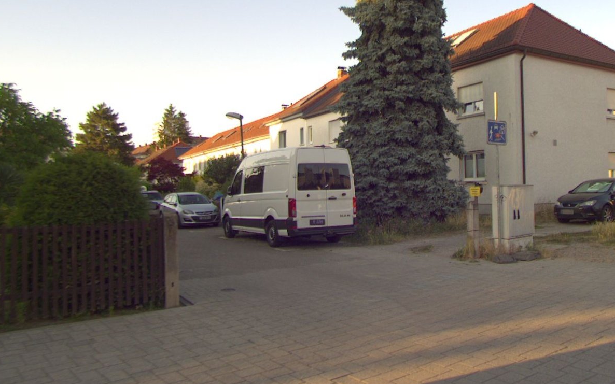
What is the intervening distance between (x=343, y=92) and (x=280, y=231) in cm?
618

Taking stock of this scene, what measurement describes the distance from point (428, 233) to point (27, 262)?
1113cm

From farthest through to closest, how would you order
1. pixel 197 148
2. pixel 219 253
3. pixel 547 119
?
pixel 197 148, pixel 547 119, pixel 219 253

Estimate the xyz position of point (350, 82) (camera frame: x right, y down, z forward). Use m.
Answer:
(1.46, -3.51, 17.03)

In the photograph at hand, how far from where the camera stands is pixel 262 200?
14.2 m

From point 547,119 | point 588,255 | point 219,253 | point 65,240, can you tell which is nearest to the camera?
point 65,240

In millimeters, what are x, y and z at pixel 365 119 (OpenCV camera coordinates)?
(1928, -2297, 16725)

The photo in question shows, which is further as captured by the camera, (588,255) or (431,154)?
(431,154)

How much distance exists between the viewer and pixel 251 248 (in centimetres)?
1326

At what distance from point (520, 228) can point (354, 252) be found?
3.67 meters

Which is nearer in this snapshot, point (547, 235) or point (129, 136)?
point (547, 235)

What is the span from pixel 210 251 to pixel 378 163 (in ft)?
19.7

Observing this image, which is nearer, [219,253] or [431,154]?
[219,253]

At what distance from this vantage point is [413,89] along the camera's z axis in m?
16.0

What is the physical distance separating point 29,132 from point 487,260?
18.4m

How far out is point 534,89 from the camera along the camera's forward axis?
18.3 metres

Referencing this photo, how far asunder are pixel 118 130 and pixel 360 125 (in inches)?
2396

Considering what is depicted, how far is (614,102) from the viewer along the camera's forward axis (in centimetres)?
2098

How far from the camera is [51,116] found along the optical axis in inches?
831

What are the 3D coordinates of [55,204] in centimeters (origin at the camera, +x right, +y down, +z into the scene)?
(-286, 14, 612)

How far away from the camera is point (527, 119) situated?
18146 millimetres

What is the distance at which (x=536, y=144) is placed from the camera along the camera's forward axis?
18403mm

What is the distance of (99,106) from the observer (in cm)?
7113
